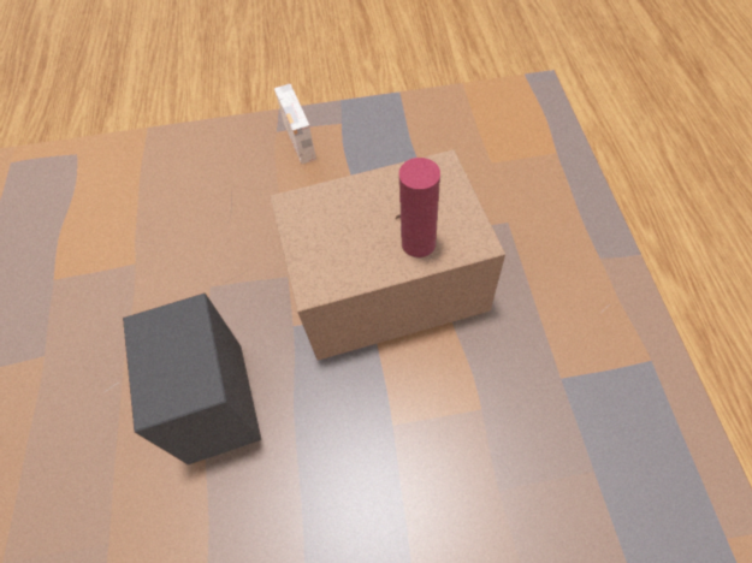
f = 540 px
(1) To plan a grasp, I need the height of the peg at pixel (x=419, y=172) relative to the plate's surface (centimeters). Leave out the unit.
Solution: 6.3
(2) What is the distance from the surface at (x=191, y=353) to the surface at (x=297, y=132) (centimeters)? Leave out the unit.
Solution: 21.6
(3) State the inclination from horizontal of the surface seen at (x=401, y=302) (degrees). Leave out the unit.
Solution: 90
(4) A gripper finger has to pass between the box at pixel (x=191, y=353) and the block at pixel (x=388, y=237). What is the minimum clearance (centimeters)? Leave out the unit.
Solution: 4.8
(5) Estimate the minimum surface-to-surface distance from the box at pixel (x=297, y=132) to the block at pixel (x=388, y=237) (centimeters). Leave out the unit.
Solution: 9.0
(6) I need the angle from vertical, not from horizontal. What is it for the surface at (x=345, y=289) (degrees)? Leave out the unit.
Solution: 90
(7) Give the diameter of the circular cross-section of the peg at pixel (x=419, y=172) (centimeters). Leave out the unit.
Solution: 2.1
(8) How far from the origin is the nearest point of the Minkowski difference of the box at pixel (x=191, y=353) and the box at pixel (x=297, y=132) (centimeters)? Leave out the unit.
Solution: 17.2
